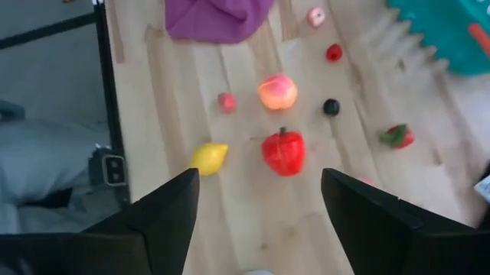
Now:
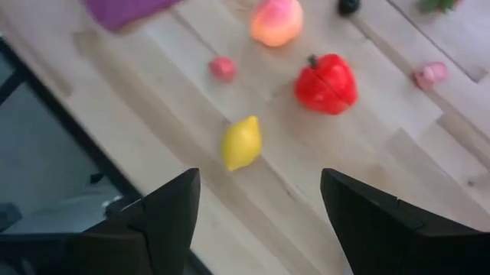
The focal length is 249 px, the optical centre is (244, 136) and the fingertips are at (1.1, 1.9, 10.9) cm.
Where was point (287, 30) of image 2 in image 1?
[279, 102]
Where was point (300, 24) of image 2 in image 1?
[291, 103]
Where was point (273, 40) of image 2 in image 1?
[267, 103]
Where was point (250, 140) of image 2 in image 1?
[214, 159]
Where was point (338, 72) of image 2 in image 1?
[294, 147]
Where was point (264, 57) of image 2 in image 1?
[258, 111]
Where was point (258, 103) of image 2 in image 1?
[237, 138]
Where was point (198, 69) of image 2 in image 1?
[212, 94]
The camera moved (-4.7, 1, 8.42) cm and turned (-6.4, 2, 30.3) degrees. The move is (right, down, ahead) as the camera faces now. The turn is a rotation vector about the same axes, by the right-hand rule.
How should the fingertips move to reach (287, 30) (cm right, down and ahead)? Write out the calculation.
Match in image 1: (279, 102)
Lens distortion: small
Corrected for the turn = (279, 102) rotated by (6.4, -2, -30.3) degrees = (242, 63)
Parallax in x = 242 - 287 = -45 px
Pixels from centre = 242 - 244 = -2 px
Depth = (focal length * move right - pixels from centre * move ahead) / parallax = (249 * (-4.7) - (-2) * 8.42) / (-45) = (-1170.3 - (-16.84)) / (-45) = -1153.46 / (-45) = 25.6 cm
Right of the camera = (x - centre x) * depth / focal length = (287 - 244) * 25.6 / 249 = 4.4 cm
Down from the camera = (y - centre y) * depth / focal length = (30 - 136) * 25.6 / 249 = -10.9 cm
From the fingertips = (right, down, depth) - fingertips = (4.4, -10.9, 25.6) - (1.1, 1.9, 10.9) = (3.3, -12.8, 14.7) cm
Would closing now pinch that exact spot? no
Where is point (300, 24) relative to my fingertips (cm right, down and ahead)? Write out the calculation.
Match in image 1: (291, 103)
Lens distortion: small
Corrected for the turn = (291, 103) rotated by (6.4, -2, -30.3) degrees = (253, 58)
Parallax in x = 253 - 300 = -47 px
Pixels from centre = 253 - 244 = 9 px
Depth = (focal length * move right - pixels from centre * move ahead) / parallax = (249 * (-4.7) - 9 * 8.42) / (-47) = (-1170.3 - 75.78) / (-47) = -1246.08 / (-47) = 26.5 cm
Right of the camera = (x - centre x) * depth / focal length = (300 - 244) * 26.5 / 249 = 6.0 cm
Down from the camera = (y - centre y) * depth / focal length = (24 - 136) * 26.5 / 249 = -11.9 cm
From the fingertips = (right, down, depth) - fingertips = (6.0, -11.9, 26.5) - (1.1, 1.9, 10.9) = (4.9, -13.8, 15.6) cm
Would closing now pinch that exact spot? no
